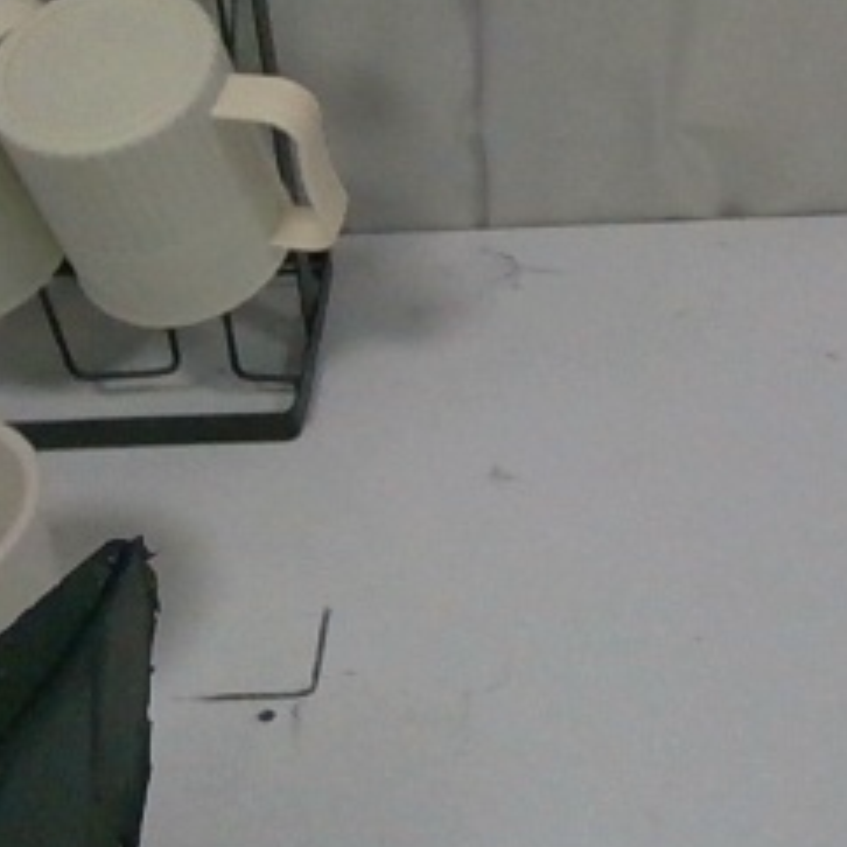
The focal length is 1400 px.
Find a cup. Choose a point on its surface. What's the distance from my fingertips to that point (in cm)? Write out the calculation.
Where the fingertips would meet: at (664, 547), depth ~ 10.0 cm
Cup: at (127, 127), depth ~ 42.1 cm
Ahead = object depth - fingertip depth = 42.1 - 10.0 = 32.1 cm
Right of the fingertips ~ -13.7 cm
Down from the fingertips ~ -5.5 cm
Total distance = sqrt(ahead**2 + right**2 + down**2) = sqrt(32.1**2 + (-13.7)**2 + (-5.5)**2) = 35.3 cm
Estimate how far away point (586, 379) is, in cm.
55.1
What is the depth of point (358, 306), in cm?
60.4
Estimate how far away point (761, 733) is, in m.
0.402
